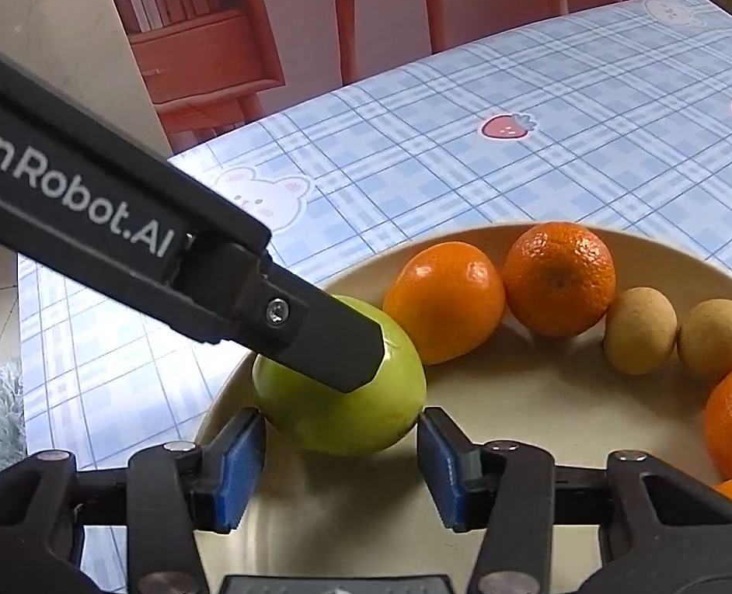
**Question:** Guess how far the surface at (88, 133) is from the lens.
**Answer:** 2.3 inches

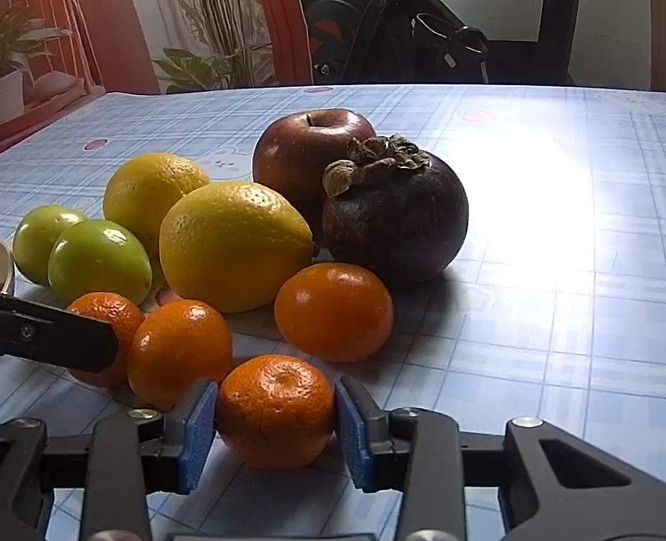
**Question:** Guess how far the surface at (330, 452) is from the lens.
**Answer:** 6.4 inches

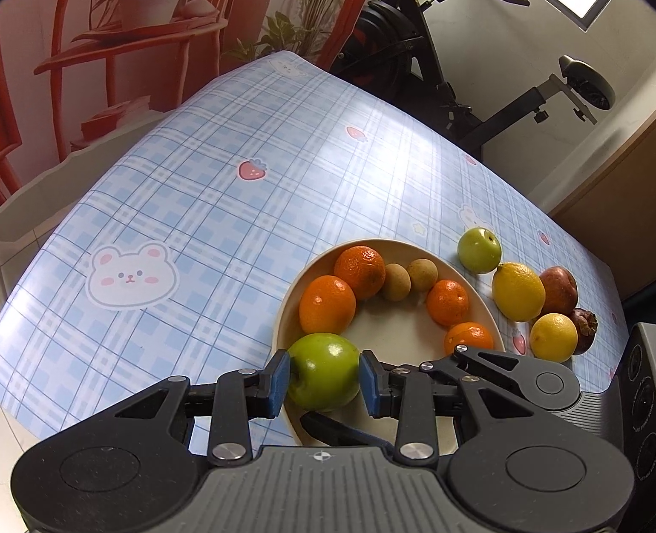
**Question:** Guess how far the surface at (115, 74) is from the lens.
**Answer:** 18.5 inches

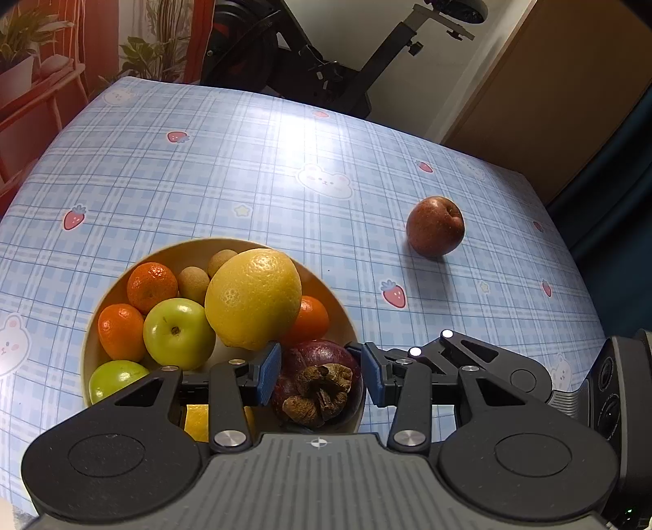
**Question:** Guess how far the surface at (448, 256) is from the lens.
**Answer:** 13.2 inches

